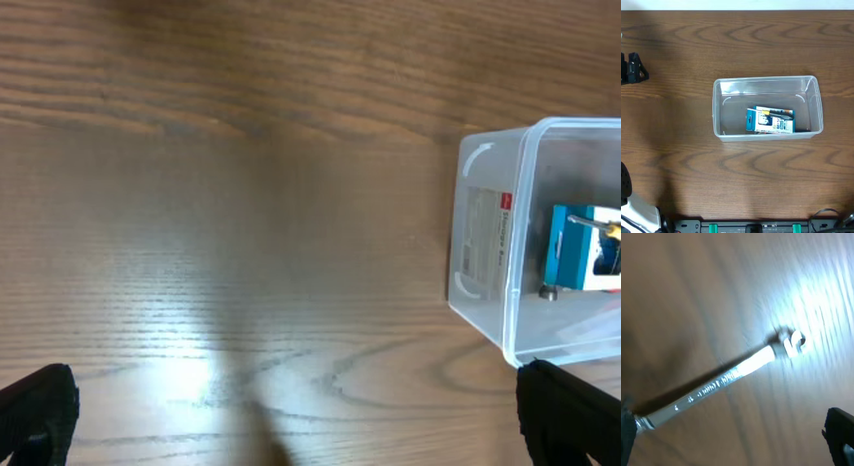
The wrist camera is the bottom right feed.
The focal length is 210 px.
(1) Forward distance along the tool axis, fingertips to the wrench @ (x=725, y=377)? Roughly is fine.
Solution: 7 cm
